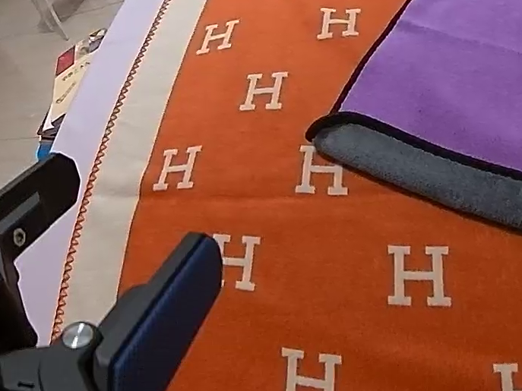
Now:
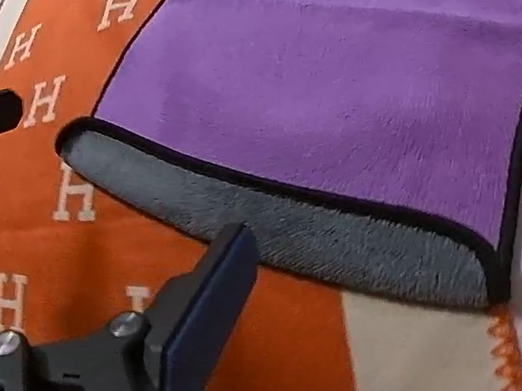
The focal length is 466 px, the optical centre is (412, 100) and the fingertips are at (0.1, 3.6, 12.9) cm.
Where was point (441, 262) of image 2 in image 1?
out of view
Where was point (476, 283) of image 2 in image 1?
out of view
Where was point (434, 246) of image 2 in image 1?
out of view
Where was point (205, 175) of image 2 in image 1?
[471, 166]
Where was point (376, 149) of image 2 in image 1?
out of view
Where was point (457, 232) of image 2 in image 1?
out of view
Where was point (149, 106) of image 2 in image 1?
[402, 111]
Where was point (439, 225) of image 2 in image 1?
out of view
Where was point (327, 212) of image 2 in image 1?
out of view
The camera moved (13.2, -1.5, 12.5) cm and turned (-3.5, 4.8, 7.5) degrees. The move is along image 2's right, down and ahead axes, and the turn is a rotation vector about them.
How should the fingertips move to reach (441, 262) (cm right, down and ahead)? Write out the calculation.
Match in image 1: out of view, so can't triangulate
Depth by eye: about 19.1 cm
Right of the camera: about 1.2 cm
Down from the camera: about 6.9 cm
From the fingertips = (right, down, depth) - fingertips = (1.2, 6.9, 19.1) - (0.1, 3.6, 12.9) = (1.1, 3.3, 6.2) cm
Is that point where the fingertips would close? no
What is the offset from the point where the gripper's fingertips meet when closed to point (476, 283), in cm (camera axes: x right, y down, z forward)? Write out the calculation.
Match in image 1: out of view, so can't triangulate
Depth by eye: about 18.6 cm
Right of the camera: about 2.7 cm
Down from the camera: about 7.8 cm
From the fingertips = (right, down, depth) - fingertips = (2.7, 7.8, 18.6) - (0.1, 3.6, 12.9) = (2.6, 4.2, 5.7) cm
Is that point where the fingertips would close? no
